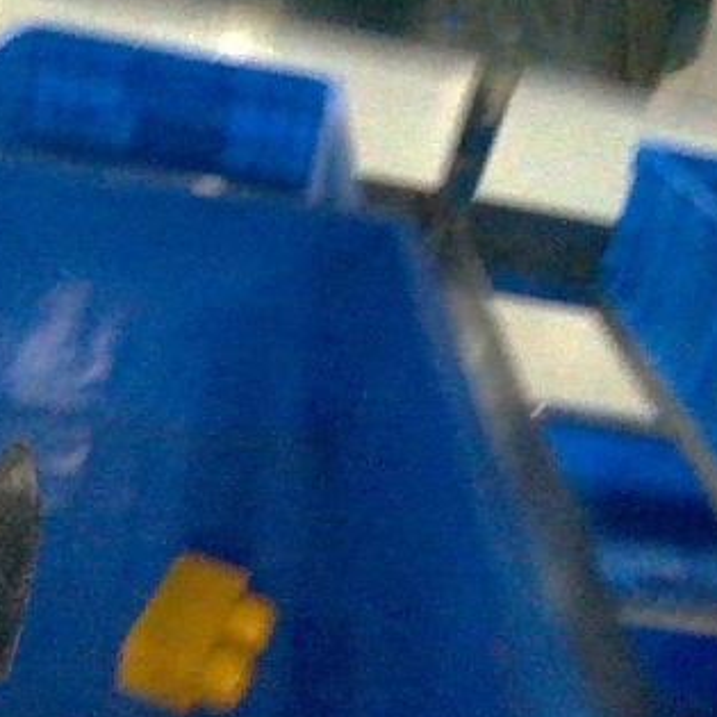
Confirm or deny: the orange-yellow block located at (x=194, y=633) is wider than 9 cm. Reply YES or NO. NO
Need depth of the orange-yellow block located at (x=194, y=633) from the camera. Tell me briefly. Roughly 43.3 cm from the viewpoint.
